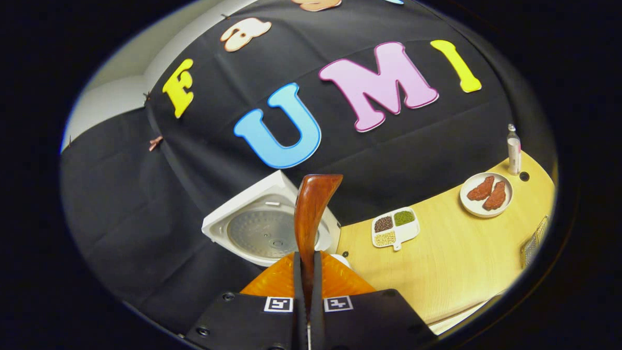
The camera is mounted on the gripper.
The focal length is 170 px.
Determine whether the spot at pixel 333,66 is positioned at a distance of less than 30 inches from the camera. yep
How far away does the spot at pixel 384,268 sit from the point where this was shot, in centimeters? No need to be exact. about 36 centimeters
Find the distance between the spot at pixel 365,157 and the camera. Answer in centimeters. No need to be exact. about 60 centimeters
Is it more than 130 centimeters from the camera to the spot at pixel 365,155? nope
